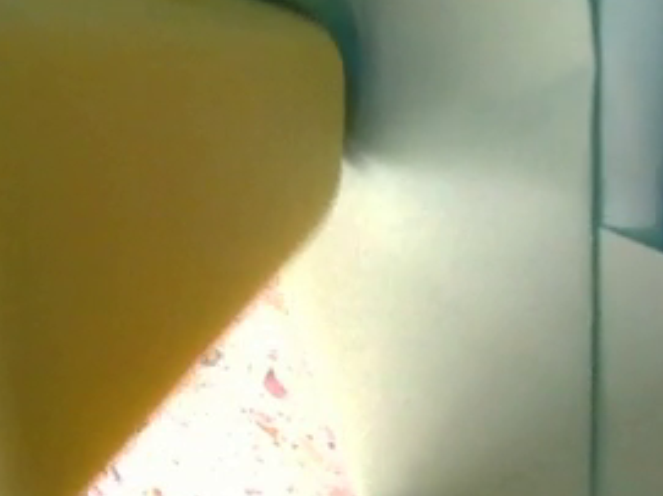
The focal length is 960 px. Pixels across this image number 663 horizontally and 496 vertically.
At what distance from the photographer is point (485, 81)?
0.068 meters

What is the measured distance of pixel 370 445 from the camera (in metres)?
0.087

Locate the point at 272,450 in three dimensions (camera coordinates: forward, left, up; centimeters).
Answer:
(9.9, 0.6, -2.1)

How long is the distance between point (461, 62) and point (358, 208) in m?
0.016

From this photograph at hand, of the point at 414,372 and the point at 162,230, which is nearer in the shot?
the point at 162,230

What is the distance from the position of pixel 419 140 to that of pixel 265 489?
0.047 metres

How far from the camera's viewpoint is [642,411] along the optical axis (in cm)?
6.8

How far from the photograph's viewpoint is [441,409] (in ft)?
0.262

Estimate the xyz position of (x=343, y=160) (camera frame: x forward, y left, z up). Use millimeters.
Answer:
(78, -1, 7)

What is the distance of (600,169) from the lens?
0.065 meters

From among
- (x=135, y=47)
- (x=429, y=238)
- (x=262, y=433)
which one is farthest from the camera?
(x=262, y=433)

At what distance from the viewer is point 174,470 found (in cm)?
11.3

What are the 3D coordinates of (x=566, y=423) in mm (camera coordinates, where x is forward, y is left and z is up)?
(72, -18, -13)

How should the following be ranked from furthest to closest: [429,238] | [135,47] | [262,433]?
[262,433]
[429,238]
[135,47]

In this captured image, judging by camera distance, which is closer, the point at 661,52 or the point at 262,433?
the point at 661,52

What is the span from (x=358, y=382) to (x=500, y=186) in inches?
0.98

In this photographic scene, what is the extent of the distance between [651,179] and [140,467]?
0.077 m

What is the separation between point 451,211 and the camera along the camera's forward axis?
0.073 meters

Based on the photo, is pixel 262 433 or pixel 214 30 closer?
pixel 214 30

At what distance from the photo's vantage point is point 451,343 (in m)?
0.077

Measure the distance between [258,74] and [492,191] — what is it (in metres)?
0.020

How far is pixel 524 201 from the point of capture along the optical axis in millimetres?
69

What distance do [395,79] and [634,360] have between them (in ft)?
0.090
